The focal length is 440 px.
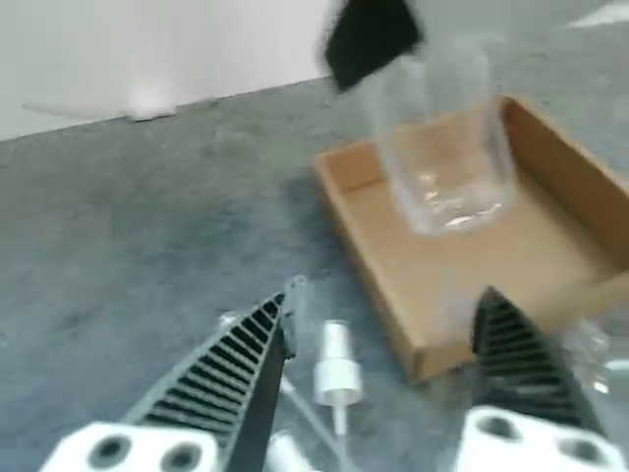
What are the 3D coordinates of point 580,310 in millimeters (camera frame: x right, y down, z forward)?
(141, 40, 236)

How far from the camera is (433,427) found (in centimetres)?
22.1

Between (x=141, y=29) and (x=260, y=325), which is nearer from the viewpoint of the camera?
(x=260, y=325)

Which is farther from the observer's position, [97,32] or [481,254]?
[97,32]

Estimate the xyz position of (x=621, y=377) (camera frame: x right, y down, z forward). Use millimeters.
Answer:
(157, 73, 227)

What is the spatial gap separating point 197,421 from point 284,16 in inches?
15.07

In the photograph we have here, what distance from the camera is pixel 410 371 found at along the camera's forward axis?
23.1 cm

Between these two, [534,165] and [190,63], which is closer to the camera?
[534,165]

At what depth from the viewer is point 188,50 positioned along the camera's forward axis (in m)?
0.399

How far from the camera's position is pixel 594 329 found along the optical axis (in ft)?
0.801

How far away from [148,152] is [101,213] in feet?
0.240

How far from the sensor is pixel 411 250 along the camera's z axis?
0.290 m

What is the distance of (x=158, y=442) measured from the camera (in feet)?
0.245

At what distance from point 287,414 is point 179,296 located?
106mm

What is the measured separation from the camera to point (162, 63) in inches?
15.84

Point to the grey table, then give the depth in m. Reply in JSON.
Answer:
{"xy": [129, 226], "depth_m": 0.332}

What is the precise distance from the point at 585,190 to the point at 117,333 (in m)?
0.300

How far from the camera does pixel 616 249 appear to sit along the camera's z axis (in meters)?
0.258
